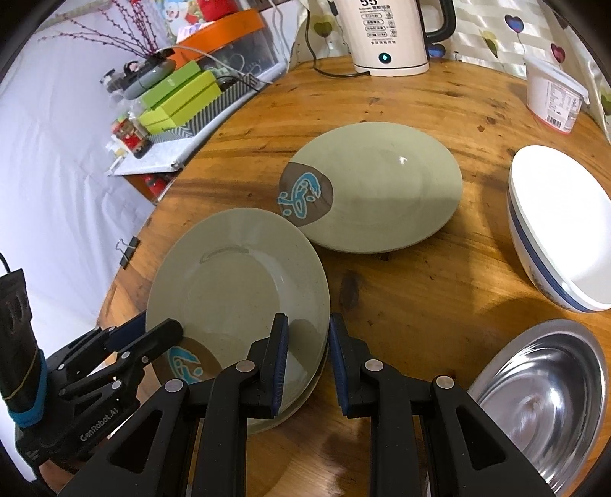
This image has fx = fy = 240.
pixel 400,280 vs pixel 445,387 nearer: pixel 445,387
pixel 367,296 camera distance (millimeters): 147
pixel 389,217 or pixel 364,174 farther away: pixel 364,174
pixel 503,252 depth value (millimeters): 123
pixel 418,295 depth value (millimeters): 135
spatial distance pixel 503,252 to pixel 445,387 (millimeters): 122
